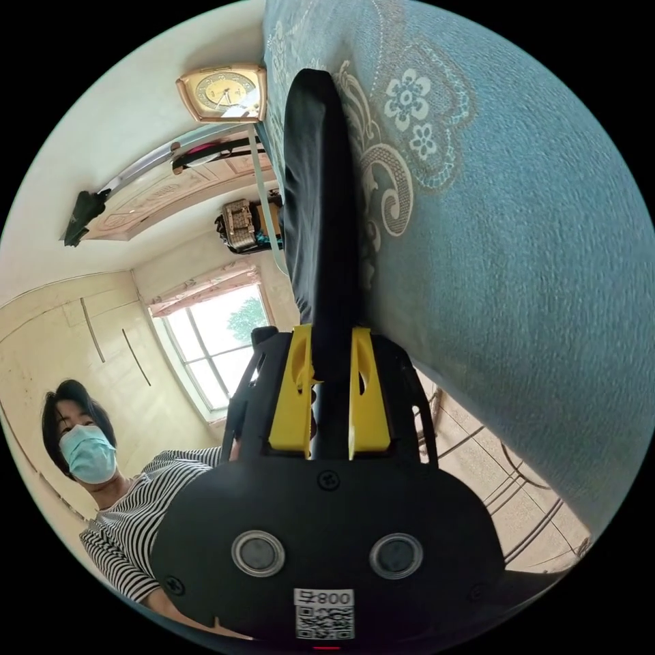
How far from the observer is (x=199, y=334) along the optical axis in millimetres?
3414

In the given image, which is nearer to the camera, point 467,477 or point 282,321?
point 467,477

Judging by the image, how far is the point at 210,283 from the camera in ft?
9.639

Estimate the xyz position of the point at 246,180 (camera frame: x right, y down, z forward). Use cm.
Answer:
(-91.8, -166.9, 158.5)

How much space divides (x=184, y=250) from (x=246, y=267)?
1253 millimetres

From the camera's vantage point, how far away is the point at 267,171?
159.4 centimetres

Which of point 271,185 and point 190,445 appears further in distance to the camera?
point 190,445

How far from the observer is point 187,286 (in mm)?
2833

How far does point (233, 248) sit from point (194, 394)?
3469 millimetres

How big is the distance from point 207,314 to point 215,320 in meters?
0.199

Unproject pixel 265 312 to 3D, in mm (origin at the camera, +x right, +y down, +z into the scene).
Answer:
(-1229, -381, 3468)

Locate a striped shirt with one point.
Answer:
[136, 498]

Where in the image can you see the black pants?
[320, 205]

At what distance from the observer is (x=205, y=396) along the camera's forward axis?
154.88 inches

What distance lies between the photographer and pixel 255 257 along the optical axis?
3034 mm

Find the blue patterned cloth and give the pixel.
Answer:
(518, 225)

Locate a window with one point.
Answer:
[211,342]

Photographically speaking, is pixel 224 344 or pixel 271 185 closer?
pixel 271 185

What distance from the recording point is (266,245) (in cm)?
246.0

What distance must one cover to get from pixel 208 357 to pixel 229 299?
4.587ft

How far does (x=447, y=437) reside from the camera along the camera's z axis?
41.51 inches
